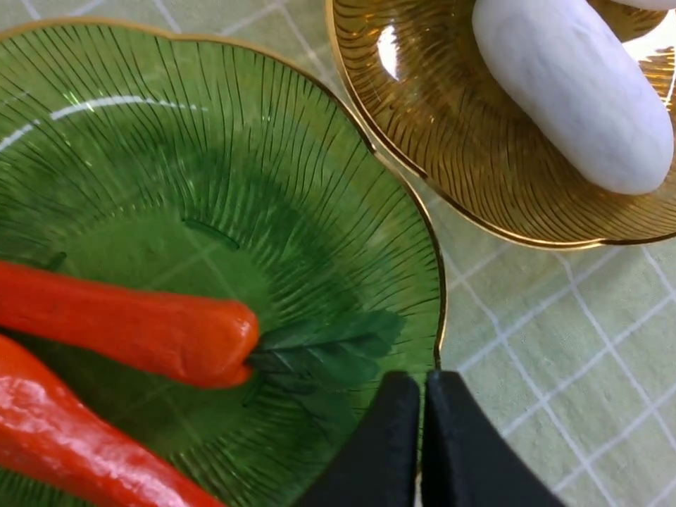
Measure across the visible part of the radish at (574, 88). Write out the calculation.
Real span ≈ 5.2 cm
Edge pixels: (531, 117), (628, 54)
Span in the image = √((628 − 531)² + (117 − 54)²) = 116 px
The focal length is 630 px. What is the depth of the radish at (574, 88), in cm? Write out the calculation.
Distance from the camera = focal length × real span ÷ span in the image = 630 × 5.2 ÷ 116 = 28.2 cm
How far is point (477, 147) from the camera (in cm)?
32.3
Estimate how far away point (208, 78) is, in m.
0.269
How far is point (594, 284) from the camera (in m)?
0.337
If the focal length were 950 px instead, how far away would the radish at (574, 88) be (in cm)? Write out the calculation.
Distance from the camera = focal length × real span ÷ span in the image = 950 × 5.2 ÷ 116 = 42.6 cm
